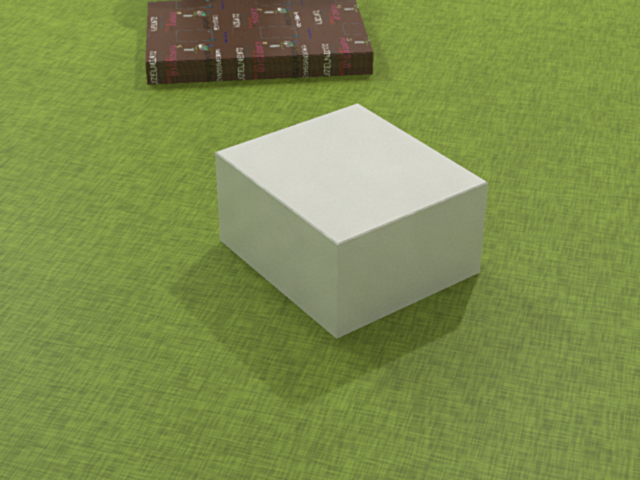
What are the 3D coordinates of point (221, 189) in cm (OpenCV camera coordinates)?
(-6.2, -3.2, 73.1)

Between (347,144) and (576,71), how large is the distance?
0.32m

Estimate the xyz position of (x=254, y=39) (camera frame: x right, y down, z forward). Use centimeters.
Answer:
(-5.5, -16.8, 97.4)

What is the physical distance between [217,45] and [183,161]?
6.27 inches

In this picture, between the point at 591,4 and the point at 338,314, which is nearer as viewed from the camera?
the point at 338,314

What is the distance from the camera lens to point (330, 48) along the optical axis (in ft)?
3.15

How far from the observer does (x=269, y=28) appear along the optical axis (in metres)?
0.99

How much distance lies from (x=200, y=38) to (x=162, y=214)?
0.798 ft

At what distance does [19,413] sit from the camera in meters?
0.62

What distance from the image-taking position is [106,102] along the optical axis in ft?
3.02

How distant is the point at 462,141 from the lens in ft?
2.85

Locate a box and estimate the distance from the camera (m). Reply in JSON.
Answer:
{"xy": [350, 216], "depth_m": 0.660}

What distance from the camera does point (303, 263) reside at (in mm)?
676

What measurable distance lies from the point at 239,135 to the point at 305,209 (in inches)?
8.89

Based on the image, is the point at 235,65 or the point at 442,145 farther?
the point at 235,65

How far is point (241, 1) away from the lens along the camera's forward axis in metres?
1.04

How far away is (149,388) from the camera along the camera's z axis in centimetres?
63.9

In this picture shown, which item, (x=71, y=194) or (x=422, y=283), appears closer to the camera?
(x=422, y=283)
